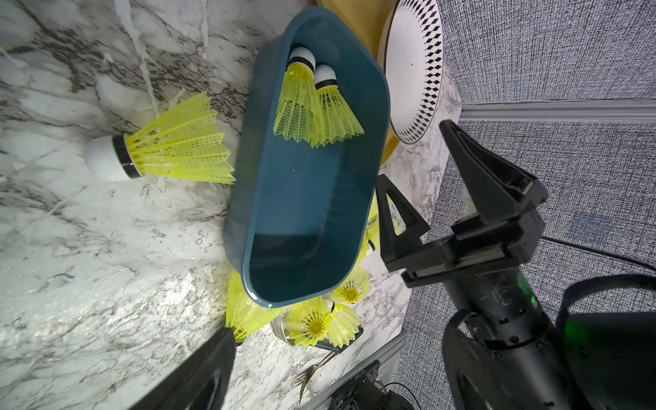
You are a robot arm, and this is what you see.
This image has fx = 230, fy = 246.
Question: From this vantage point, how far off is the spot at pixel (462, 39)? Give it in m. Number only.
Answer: 0.504

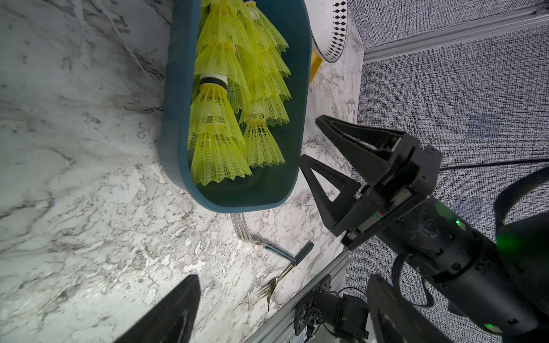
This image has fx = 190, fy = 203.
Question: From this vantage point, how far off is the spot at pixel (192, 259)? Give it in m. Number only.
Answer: 0.219

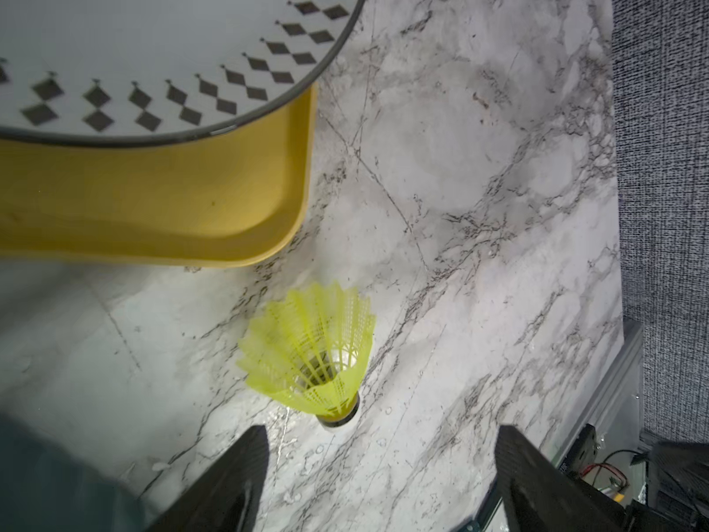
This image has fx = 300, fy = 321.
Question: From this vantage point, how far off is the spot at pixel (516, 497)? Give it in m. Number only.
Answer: 0.077

